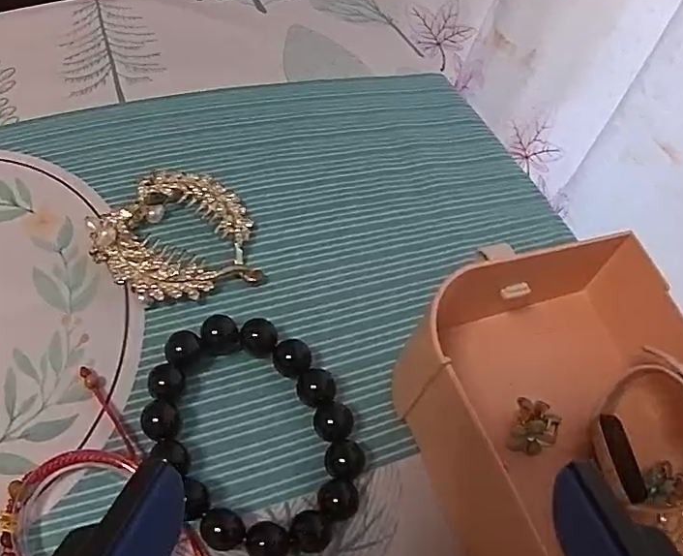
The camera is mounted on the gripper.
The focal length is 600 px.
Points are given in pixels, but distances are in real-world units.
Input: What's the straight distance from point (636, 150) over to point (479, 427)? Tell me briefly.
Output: Looks like 28.1 cm.
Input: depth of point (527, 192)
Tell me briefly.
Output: Estimated at 34.3 cm.
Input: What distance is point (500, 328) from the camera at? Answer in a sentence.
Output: I'd estimate 27.1 cm.
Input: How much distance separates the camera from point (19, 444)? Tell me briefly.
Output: Approximately 19.2 cm.
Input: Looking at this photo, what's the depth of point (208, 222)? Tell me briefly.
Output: 27.3 cm, roughly.
